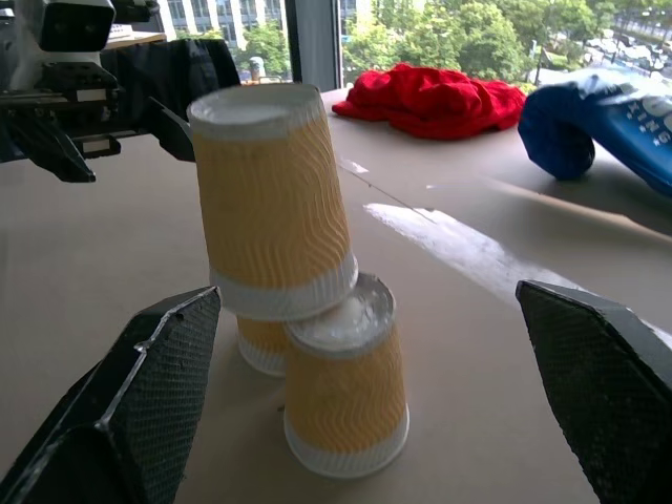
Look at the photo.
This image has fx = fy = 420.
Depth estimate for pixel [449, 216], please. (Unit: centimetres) Pixel [449, 216] sits about 37.9 centimetres away.
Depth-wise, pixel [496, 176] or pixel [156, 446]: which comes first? Pixel [156, 446], by the look of it.
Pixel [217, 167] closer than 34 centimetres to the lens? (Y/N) Y.
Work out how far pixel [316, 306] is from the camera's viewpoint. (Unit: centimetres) Roughly 17.2 centimetres from the viewpoint.
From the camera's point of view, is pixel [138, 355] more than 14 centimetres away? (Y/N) N.
